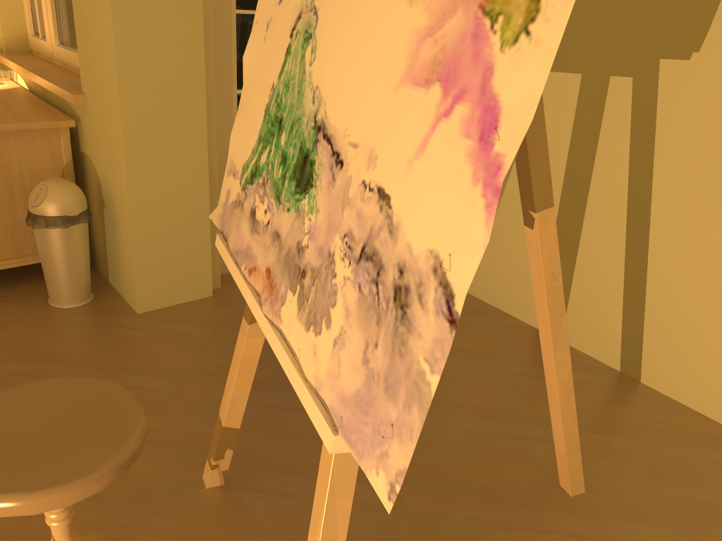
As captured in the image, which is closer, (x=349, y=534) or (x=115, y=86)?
(x=349, y=534)

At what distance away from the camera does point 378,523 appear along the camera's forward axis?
1679mm

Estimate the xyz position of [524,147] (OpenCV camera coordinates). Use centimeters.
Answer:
(33, -25, 127)

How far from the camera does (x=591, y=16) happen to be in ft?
7.43

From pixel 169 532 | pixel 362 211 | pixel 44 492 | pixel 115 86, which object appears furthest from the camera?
pixel 115 86

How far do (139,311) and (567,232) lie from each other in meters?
1.80

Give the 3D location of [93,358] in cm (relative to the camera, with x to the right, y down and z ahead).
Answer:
(-99, 32, 231)

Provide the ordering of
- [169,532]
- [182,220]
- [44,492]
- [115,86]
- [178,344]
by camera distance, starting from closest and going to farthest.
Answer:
1. [44,492]
2. [169,532]
3. [115,86]
4. [178,344]
5. [182,220]

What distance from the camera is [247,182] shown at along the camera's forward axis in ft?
4.56

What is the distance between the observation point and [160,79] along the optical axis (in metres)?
2.35

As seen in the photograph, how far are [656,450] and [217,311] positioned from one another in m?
1.76

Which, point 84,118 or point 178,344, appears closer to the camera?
point 178,344

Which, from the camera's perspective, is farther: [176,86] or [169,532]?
[176,86]

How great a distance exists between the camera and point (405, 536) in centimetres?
164

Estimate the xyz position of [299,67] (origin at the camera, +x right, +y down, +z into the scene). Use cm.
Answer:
(-12, -38, 117)

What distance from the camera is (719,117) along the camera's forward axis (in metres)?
2.00

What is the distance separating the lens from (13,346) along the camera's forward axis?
7.71 feet

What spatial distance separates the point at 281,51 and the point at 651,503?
1602 millimetres

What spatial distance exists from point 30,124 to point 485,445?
86.2 inches

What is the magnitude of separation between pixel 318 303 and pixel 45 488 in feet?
1.71

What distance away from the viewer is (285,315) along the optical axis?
1.10 meters

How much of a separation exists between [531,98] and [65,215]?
2308mm

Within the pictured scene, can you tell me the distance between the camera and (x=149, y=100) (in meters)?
2.35
